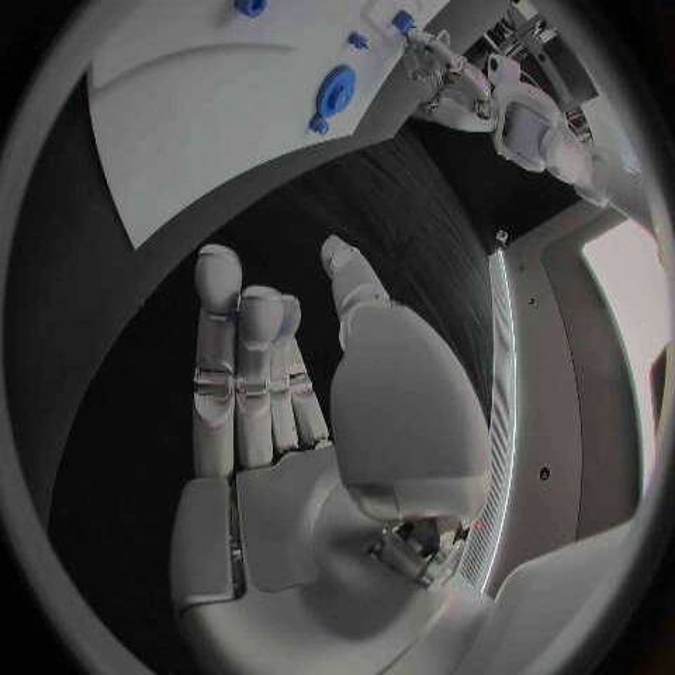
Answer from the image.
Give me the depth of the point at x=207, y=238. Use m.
0.200 m
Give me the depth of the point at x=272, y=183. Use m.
0.246 m
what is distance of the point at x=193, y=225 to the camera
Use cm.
16.1 cm
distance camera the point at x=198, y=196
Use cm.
13.4 cm
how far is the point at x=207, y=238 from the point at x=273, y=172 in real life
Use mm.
120 mm
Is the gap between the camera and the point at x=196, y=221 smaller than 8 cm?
No
